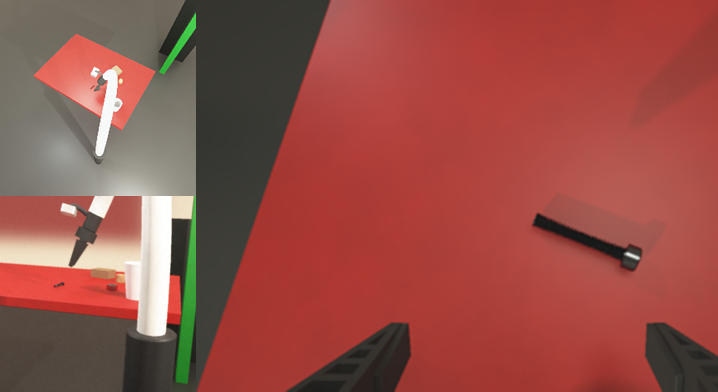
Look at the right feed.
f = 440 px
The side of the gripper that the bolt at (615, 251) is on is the right.
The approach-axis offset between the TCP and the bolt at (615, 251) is 7 centimetres.
